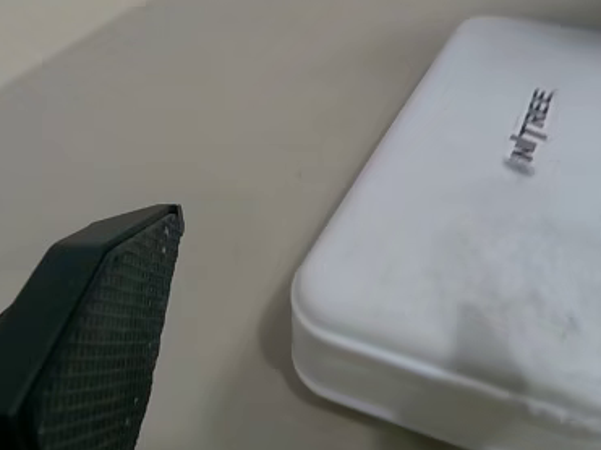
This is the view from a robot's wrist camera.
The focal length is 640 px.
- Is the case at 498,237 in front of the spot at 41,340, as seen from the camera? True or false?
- False
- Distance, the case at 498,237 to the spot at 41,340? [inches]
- About 4.5 in.
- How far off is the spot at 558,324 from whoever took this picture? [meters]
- Maybe 0.132 m.
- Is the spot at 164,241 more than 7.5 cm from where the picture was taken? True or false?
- True
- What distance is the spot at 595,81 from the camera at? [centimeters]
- Somewhere near 21.8 cm.
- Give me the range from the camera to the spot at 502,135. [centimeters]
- About 19.2 cm.
